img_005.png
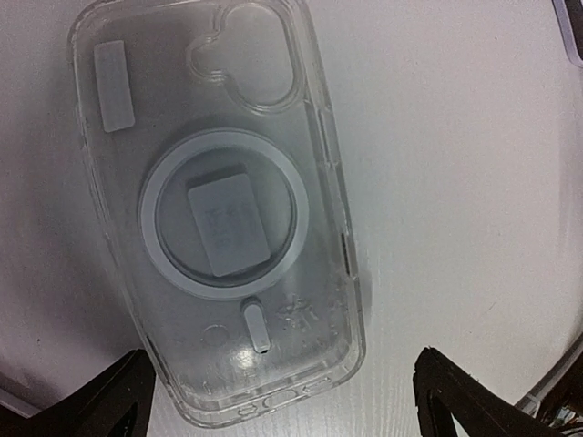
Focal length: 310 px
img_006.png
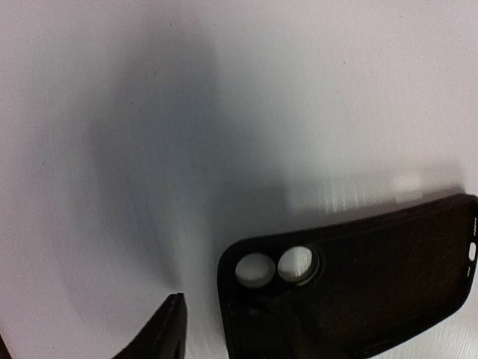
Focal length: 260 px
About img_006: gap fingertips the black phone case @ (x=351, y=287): 0.05 meters
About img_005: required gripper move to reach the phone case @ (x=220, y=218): left 0.02 meters; up 0.04 meters; forward 0.02 meters
